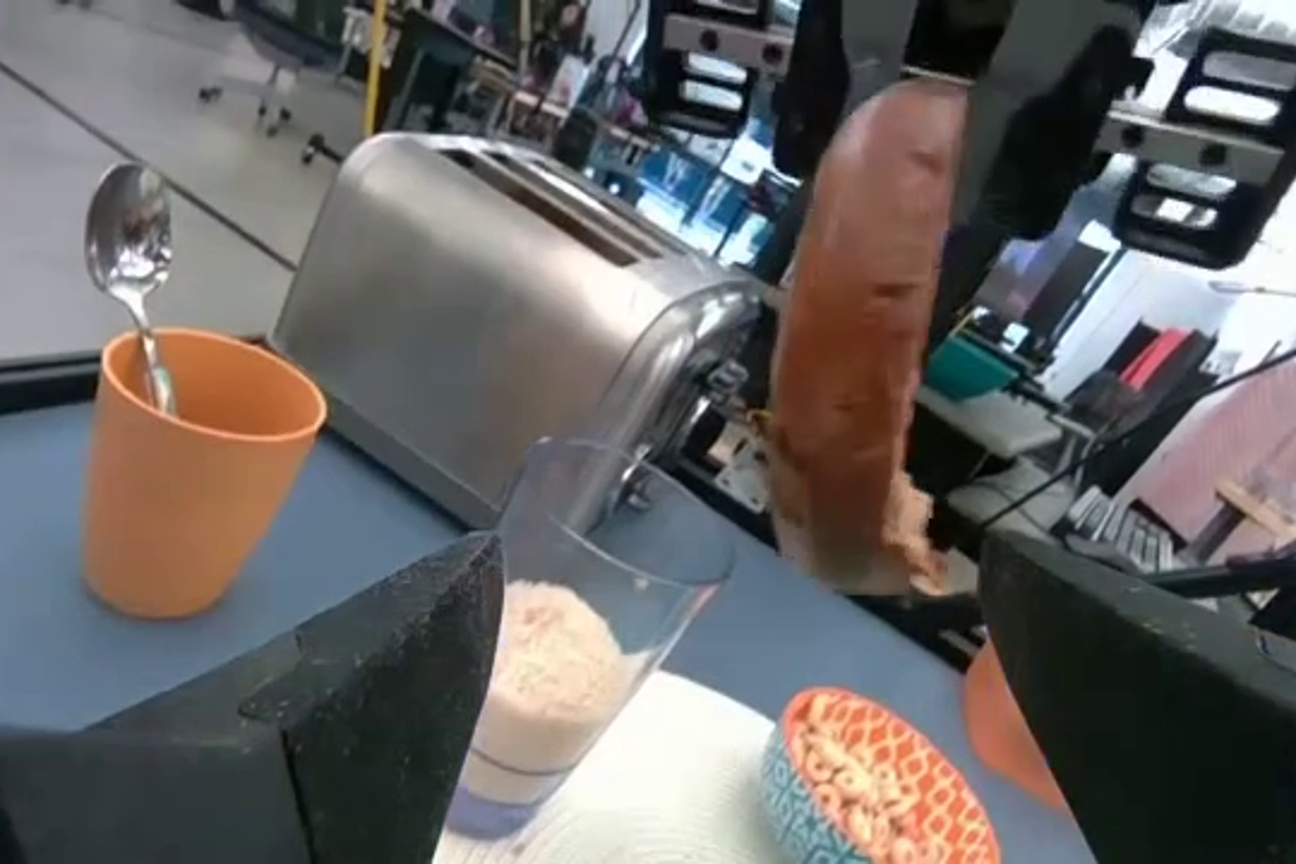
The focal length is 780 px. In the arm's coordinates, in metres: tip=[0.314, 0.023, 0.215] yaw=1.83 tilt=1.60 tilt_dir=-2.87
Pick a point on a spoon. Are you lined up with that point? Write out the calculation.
Spoon: at (128, 236)
Spot straight below the gripper: below the picture
Offset right in the picture ≈ -0.209 m
Offset up in the picture ≈ 0.210 m
Picture right, in the arm's axes = (cos(yaw), sin(yaw)) = (cos(1.83), sin(1.83)) = (-0.256, 0.967)
Picture up, in the arm's axes = (-sin(yaw), cos(yaw)) = (-0.967, -0.256)
Move = offset right · picture right + offset up · picture up = -0.209 · (-0.256, 0.967) + 0.210 · (-0.967, -0.256) = (-0.150, -0.256) m
New position = tip + move = (0.314, 0.023) + (-0.150, -0.256) = (0.164, -0.233) m
Length of the move = √((-0.150)² + (-0.256)²) = 0.297 m
Lined up (within 0.02 m)? 0.297 ≥ 0.02, so no
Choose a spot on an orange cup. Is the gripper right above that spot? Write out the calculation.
Orange cup: at (186, 469)
Spot straight below the gripper: below the picture
Offset right in the picture ≈ -0.146 m
Offset up in the picture ≈ 0.179 m
Picture right, in the arm's axes = (cos(yaw), sin(yaw)) = (cos(1.83), sin(1.83)) = (-0.256, 0.967)
Picture up, in the arm's axes = (-sin(yaw), cos(yaw)) = (-0.967, -0.256)
Move = offset right · picture right + offset up · picture up = -0.146 · (-0.256, 0.967) + 0.179 · (-0.967, -0.256) = (-0.136, -0.187) m
New position = tip + move = (0.314, 0.023) + (-0.136, -0.187) = (0.178, -0.164) m
Length of the move = √((-0.136)² + (-0.187)²) = 0.231 m
Lined up (within 0.02 m)? 0.231 ≥ 0.02, so no
